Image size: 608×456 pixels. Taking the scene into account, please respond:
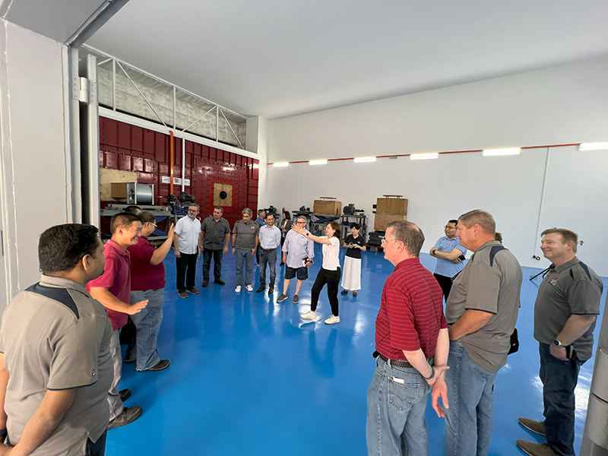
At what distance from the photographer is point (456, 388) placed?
1910 millimetres

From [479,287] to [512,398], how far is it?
2.23 metres

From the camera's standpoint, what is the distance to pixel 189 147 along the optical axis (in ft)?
38.1

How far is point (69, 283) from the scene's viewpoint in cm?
119

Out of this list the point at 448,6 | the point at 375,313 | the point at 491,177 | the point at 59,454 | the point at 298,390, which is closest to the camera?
the point at 59,454

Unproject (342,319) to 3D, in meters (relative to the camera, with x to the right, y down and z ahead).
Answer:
(0.69, 1.66, 4.70)

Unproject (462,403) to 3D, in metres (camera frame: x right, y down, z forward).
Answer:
(1.14, 1.26, 1.86)

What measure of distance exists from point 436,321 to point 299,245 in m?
3.68

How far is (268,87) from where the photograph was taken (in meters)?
10.9

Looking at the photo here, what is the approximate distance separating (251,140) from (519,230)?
13190 millimetres

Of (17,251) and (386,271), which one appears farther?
(386,271)

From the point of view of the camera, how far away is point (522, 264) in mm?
9695

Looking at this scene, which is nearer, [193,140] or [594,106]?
[594,106]

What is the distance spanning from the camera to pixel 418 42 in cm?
764

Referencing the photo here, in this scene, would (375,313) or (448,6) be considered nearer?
(375,313)

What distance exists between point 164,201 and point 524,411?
1182 centimetres

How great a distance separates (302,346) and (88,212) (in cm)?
300

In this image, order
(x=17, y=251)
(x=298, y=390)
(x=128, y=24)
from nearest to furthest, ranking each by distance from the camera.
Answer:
(x=17, y=251)
(x=298, y=390)
(x=128, y=24)

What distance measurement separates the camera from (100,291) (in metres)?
2.07

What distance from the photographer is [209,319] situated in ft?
14.4

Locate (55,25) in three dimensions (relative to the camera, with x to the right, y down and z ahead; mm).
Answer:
(-1652, -1344, 1725)

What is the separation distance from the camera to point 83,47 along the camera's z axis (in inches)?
337

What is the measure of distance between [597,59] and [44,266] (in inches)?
545
